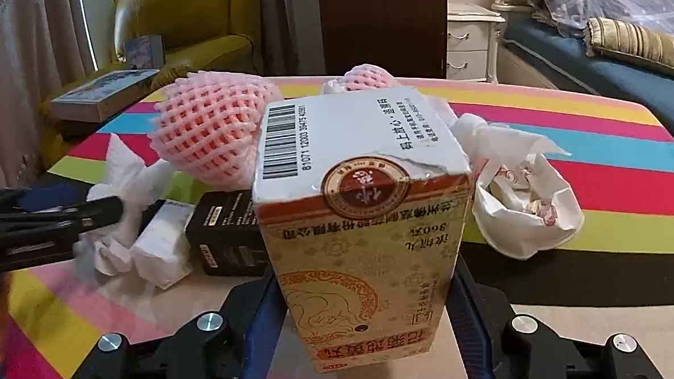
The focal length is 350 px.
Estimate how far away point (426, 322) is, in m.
0.114
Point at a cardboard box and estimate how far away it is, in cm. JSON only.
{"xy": [362, 183], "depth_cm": 7.4}
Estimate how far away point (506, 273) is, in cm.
19.1
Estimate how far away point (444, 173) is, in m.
0.076
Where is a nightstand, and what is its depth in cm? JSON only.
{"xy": [472, 26], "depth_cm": 148.5}
